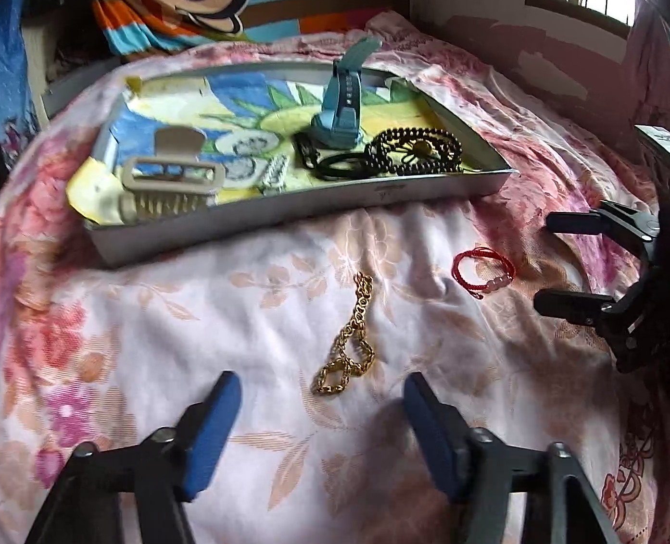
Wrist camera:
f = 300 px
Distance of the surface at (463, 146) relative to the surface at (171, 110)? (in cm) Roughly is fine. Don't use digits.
thirty-two centimetres

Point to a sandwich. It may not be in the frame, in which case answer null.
null

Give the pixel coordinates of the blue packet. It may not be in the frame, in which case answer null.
null

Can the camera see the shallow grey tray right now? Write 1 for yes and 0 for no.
1

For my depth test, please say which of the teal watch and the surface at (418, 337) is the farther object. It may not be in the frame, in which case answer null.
the teal watch

